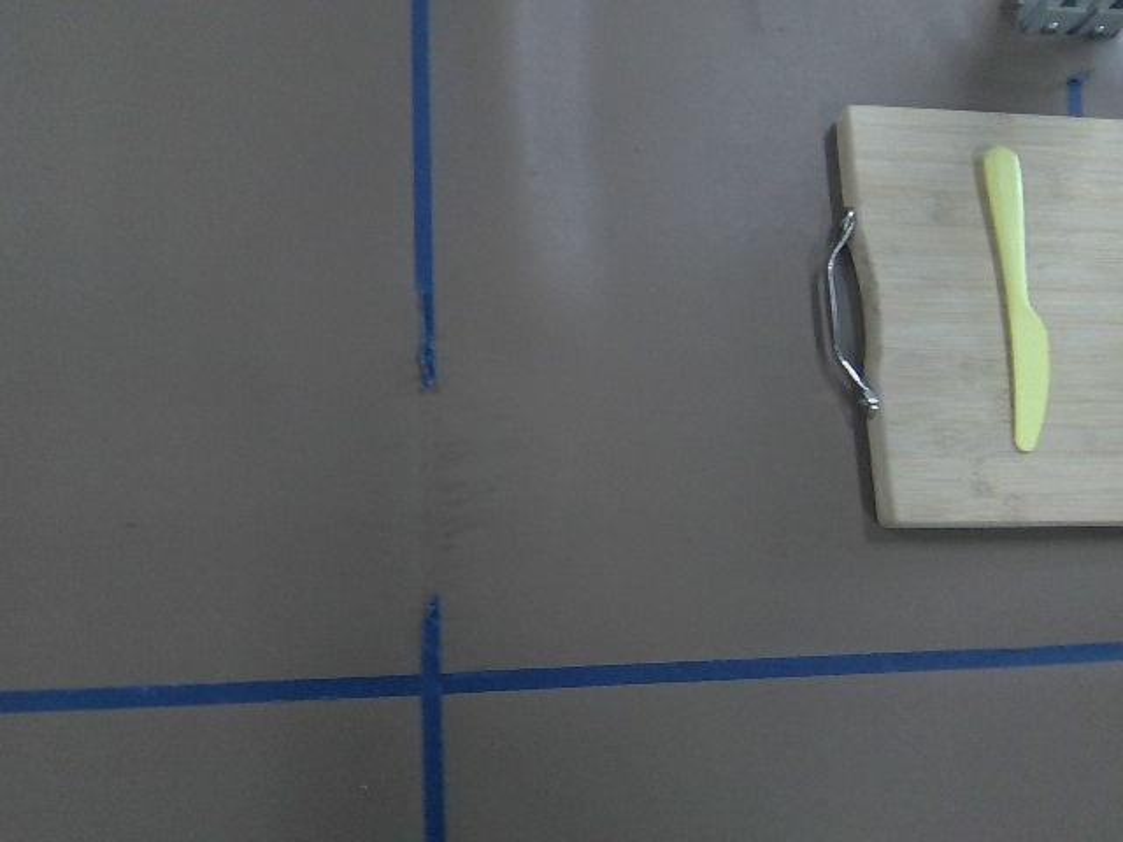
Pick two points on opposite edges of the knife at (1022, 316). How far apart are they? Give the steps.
Real size ≈ 17.0 cm
Endpoints: (1003, 149), (1037, 440)
Size in the image = √((1037 − 1003)² + (440 − 149)²) = 293 px
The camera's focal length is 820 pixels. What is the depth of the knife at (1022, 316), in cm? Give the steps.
Distance from the camera = focal length × real size ÷ size in the image = 820 × 17.0 ÷ 293 = 47.6 cm
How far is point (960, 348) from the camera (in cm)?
44.5
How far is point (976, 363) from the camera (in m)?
0.44
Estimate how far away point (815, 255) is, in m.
0.46
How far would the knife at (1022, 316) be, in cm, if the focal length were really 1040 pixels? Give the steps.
Distance from the camera = focal length × real size ÷ size in the image = 1040 × 17.0 ÷ 293 = 60.3 cm
